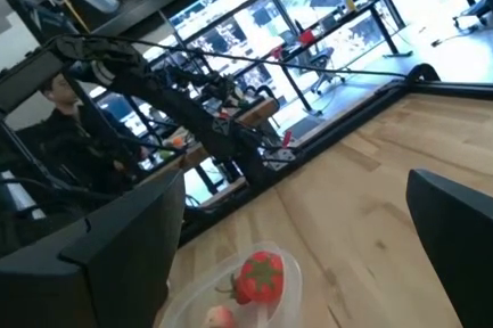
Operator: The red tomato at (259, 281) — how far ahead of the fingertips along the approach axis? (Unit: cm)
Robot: 22.1 centimeters.
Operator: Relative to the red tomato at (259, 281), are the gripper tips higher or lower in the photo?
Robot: Higher.
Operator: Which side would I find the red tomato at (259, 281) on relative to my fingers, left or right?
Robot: Left.
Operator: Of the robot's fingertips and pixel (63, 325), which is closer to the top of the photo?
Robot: The robot's fingertips.
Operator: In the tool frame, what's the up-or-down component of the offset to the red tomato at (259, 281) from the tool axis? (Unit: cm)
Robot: 25.1 centimeters down.
